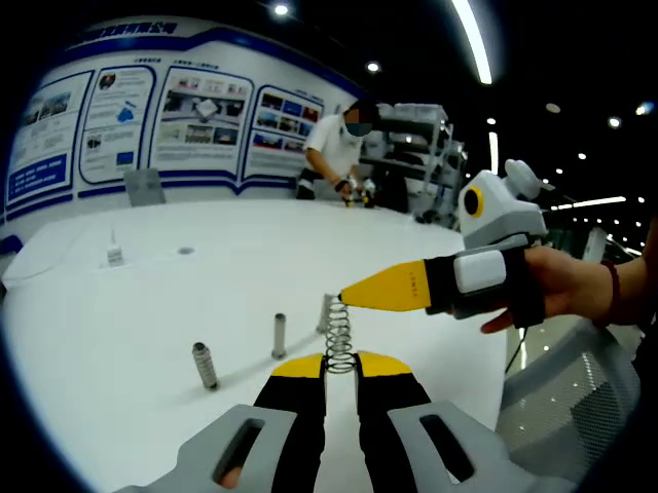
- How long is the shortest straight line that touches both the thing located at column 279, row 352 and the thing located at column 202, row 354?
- 7 centimeters.
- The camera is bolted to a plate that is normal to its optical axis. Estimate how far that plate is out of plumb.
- 19°.
